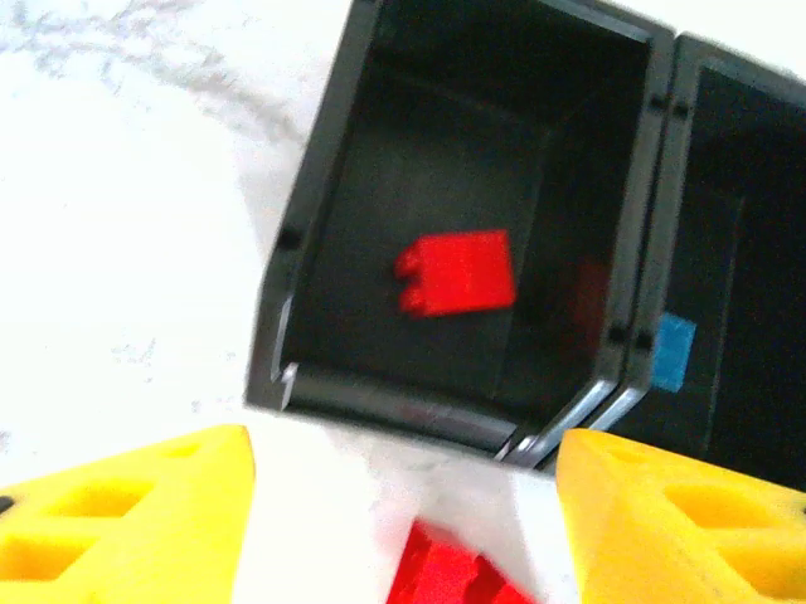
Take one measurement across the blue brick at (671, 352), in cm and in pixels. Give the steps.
True size ≈ 3.5 cm
Endpoints: (663, 389), (679, 318)
Size in pixels = √((679 - 663)² + (389 - 318)²) = 73 px
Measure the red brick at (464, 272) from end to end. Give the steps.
True size ≈ 5.3 cm
Endpoints: (398, 279), (512, 267)
Size in pixels = √((512 - 398)² + (279 - 267)²) = 115 px
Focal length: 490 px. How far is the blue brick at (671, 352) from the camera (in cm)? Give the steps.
Distance from the camera = focal length · true size / size in pixels = 490 · 3.5 / 73 = 23.5 cm
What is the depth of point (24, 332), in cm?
20.1
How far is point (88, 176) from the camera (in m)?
0.21
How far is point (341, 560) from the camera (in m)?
0.22
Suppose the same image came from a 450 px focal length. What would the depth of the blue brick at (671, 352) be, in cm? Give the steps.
Distance from the camera = focal length · true size / size in pixels = 450 · 3.5 / 73 = 21.6 cm
